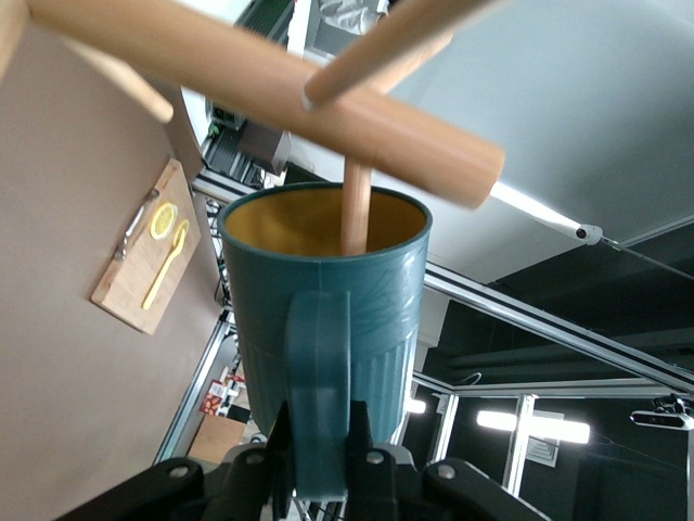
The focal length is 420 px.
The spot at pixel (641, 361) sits 90.7 cm from the camera.
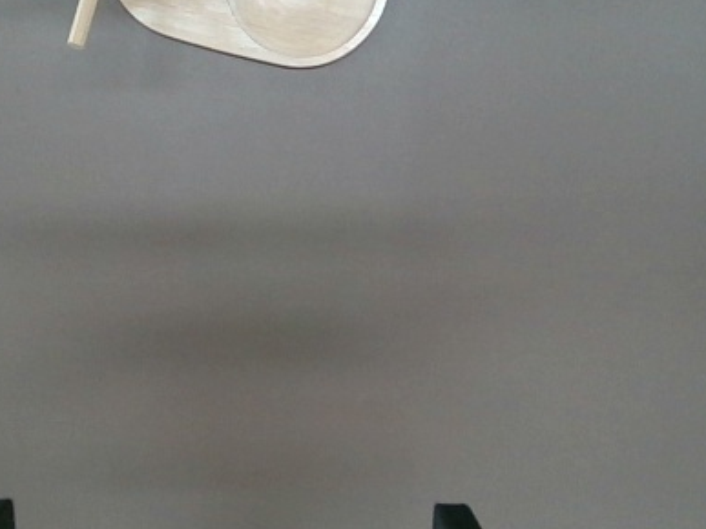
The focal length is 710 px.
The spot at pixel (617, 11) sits 58.2 cm from the camera.
